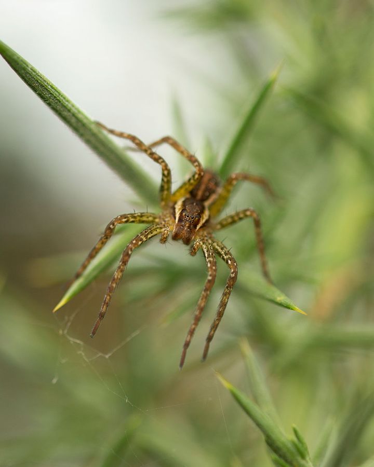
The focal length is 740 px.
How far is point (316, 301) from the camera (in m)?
0.061
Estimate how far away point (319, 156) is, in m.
0.067
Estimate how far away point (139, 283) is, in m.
0.056
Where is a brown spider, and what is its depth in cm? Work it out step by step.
Position in the image: (184, 228)
Edge pixels: (180, 367), (186, 151)
Apparent size = sqrt((186 - 180)^2 + (367 - 151)^2) = 216 px
Actual size: about 1.7 cm
Distance = focal length * actual size / apparent size = 740 * 1.7 / 216 = 5.8 cm
